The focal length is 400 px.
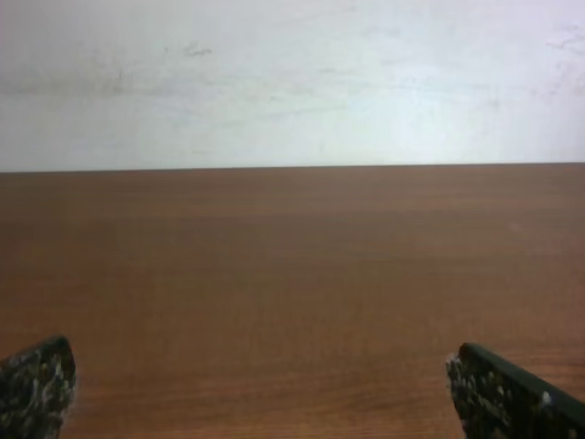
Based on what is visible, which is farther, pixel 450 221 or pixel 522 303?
pixel 450 221

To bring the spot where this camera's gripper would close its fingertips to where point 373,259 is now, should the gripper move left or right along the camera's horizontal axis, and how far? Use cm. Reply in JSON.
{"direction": "right", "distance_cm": 9.1}

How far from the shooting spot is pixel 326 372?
0.295 meters

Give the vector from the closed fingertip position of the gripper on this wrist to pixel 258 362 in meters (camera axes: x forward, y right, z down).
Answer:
(0.204, -0.020, 0.075)

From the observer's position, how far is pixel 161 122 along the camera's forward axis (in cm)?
57.1

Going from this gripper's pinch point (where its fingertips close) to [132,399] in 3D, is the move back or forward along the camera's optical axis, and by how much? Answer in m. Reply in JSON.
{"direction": "forward", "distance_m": 0.170}

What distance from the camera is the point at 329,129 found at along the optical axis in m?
0.609

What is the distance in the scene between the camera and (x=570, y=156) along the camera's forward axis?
68.6cm

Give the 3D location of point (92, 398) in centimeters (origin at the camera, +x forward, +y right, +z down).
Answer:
(26.4, -13.9, 12.3)

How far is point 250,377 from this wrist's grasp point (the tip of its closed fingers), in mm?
209

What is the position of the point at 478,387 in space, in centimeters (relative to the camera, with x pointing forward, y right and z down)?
(8.8, 4.1, 3.7)

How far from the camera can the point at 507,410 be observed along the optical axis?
0.079 meters

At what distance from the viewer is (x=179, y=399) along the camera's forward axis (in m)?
0.267

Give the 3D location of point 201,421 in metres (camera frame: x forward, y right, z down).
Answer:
(0.255, -0.060, 0.132)

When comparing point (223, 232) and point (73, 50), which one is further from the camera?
point (73, 50)

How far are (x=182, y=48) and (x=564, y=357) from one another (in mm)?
539

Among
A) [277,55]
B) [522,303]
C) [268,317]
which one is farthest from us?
[277,55]

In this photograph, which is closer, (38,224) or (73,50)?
(38,224)

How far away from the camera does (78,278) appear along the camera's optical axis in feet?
1.216

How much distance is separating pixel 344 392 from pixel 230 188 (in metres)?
0.342

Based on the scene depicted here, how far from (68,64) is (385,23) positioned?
434 millimetres

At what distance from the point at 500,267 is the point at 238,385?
0.975ft

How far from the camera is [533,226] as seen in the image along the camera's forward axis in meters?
0.496

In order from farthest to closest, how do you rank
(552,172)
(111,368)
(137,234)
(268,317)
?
(552,172) > (137,234) > (268,317) > (111,368)

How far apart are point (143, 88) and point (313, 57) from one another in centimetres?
24.3

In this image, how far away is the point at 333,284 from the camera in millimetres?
382

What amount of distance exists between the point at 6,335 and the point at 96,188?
0.895 ft
